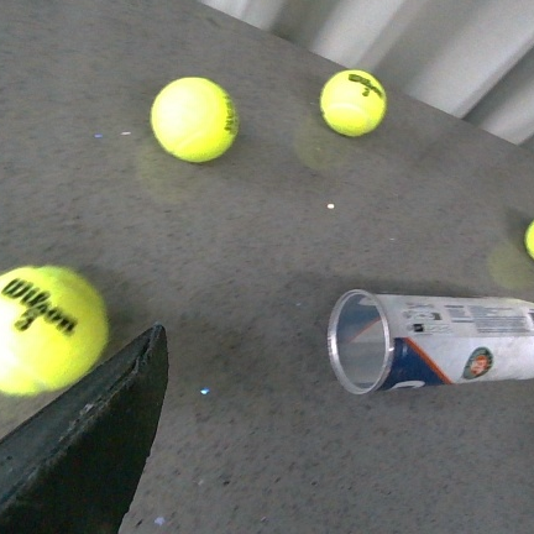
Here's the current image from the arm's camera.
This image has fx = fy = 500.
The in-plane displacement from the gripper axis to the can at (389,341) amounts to 39 mm to the right and 153 mm down.
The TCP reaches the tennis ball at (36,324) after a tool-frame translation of 145 mm to the left, 82 mm down and 108 mm forward.
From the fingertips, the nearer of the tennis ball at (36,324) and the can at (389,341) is the tennis ball.
